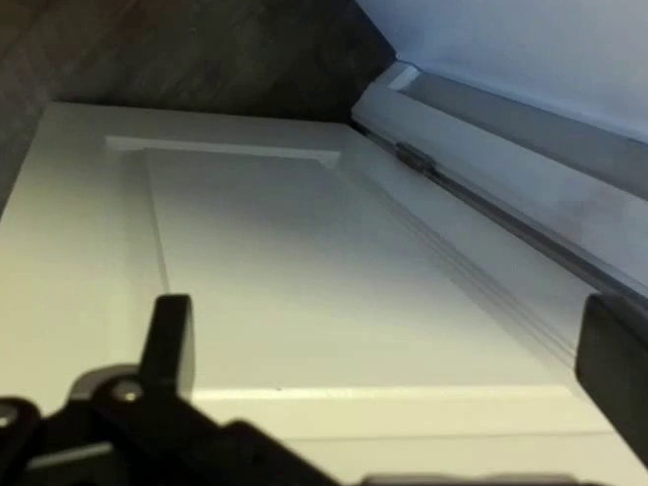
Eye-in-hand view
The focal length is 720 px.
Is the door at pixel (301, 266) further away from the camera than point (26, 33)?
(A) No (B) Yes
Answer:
A
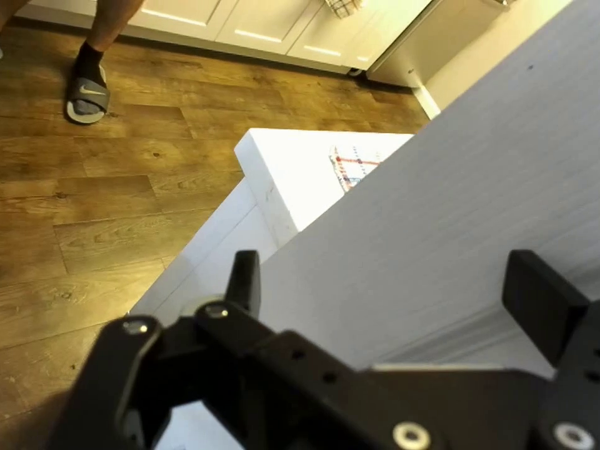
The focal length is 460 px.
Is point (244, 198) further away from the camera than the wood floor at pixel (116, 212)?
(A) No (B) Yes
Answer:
A
